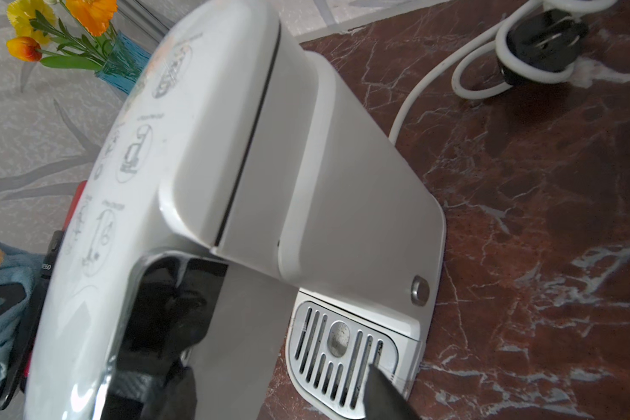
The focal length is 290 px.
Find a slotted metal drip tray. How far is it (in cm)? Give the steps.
Location: (335, 347)
Endpoints: (318, 399), (355, 320)
Apparent span = √((355 - 318)² + (399 - 320)²) = 87 px
Physical span ≈ 7.2 cm
Distance from the camera = focal length × physical span / apparent span = 290 × 7.2 / 87 = 24.0 cm
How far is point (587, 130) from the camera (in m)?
0.211
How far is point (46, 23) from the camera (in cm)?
46.7
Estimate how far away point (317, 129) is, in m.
0.120
